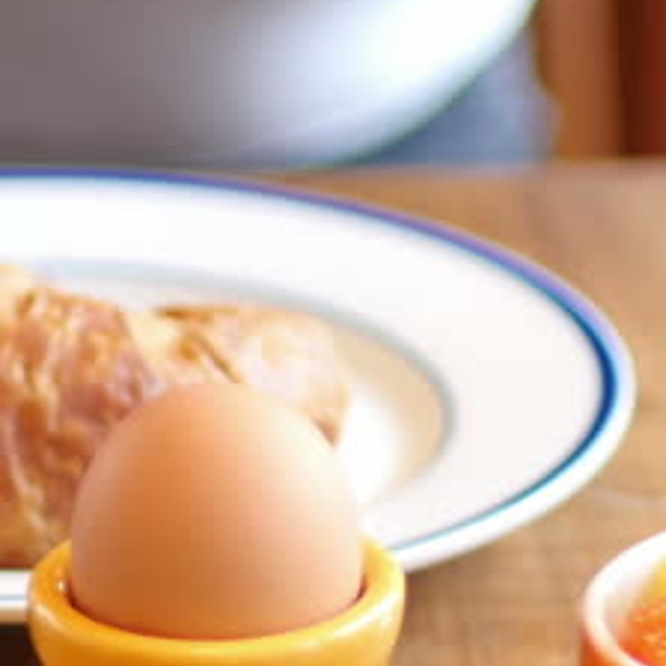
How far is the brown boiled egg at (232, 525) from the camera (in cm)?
58.6
